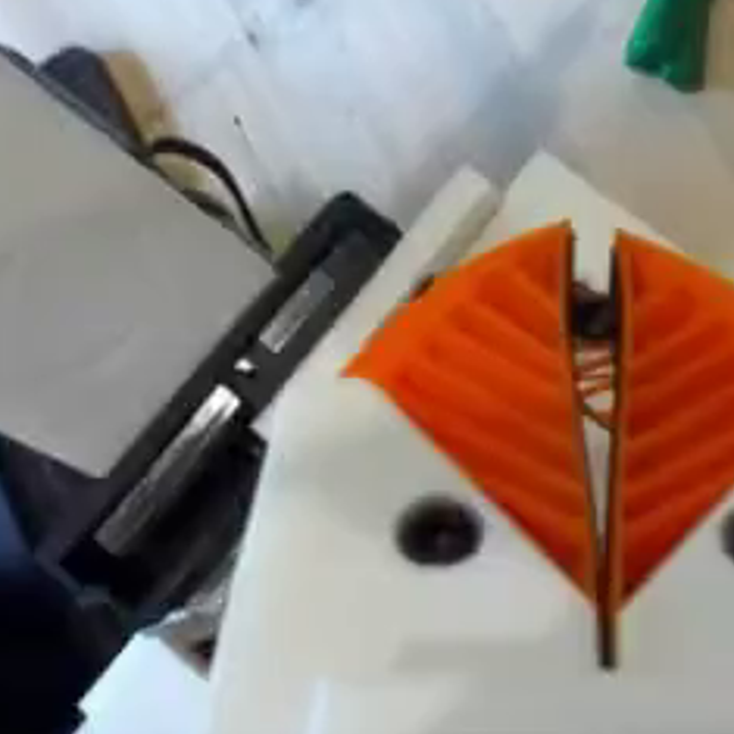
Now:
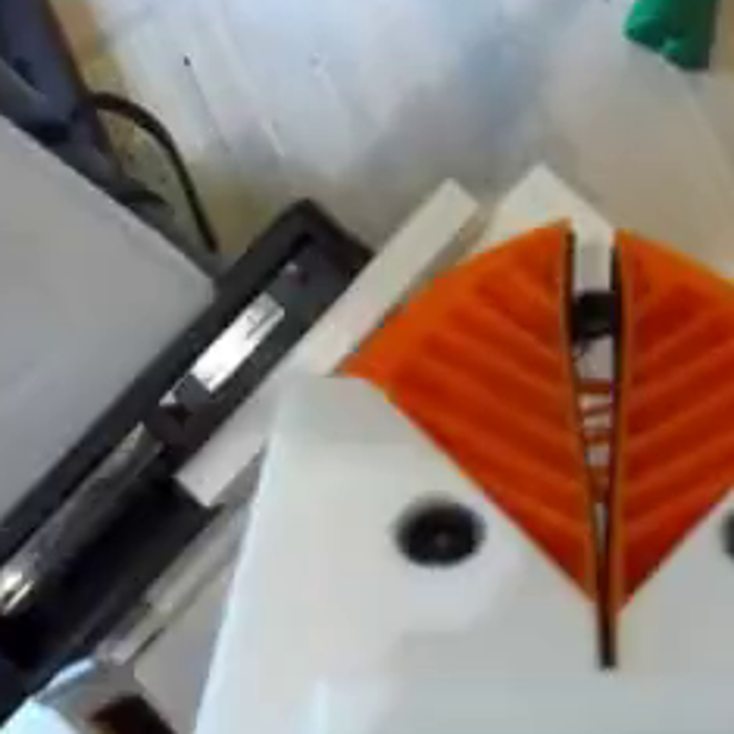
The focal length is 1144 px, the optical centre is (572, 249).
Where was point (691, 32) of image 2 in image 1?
[684, 55]
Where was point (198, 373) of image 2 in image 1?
[265, 340]
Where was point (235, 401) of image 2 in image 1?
[293, 364]
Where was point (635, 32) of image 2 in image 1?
[634, 59]
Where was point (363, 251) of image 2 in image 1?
[395, 231]
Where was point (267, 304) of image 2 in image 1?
[319, 278]
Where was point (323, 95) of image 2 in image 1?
[360, 141]
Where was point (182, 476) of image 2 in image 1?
[257, 428]
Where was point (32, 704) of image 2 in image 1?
[141, 636]
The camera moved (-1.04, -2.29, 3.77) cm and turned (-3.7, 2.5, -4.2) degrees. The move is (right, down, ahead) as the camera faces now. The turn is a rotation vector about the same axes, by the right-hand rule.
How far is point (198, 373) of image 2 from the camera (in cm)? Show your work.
In image 1: (265, 340)
Lens distortion: small
Corrected for the turn = (265, 340) rotated by (3.7, -2.5, 4.2) degrees = (208, 242)
Disparity in y = 242 - 373 = -131 px
Pixels from centre = 242 - 249 = -7 px
Depth = (focal length * move down - pixels from centre * move ahead) / disparity = (1144 * (-2.29) - (-7) * 3.77) / (-131) = (-2619.76 - (-26.39)) / (-131) = -2593.37 / (-131) = 19.8 cm
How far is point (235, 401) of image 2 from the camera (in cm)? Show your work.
In image 1: (293, 364)
Lens distortion: small
Corrected for the turn = (293, 364) rotated by (3.7, -2.5, 4.2) degrees = (236, 268)
Disparity in y = 268 - 401 = -133 px
Pixels from centre = 268 - 249 = 19 px
Depth = (focal length * move down - pixels from centre * move ahead) / disparity = (1144 * (-2.29) - 19 * 3.77) / (-133) = (-2619.76 - 71.63) / (-133) = -2691.39 / (-133) = 20.2 cm
